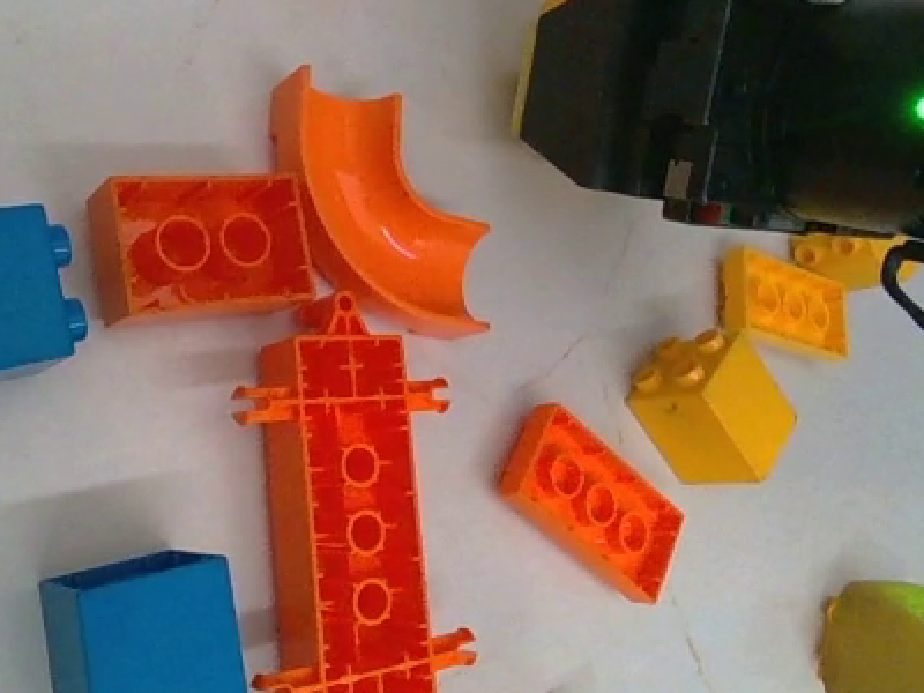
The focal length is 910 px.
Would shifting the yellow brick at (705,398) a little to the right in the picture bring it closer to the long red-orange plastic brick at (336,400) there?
no
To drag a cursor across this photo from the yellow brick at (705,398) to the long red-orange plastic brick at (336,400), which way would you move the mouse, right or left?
left
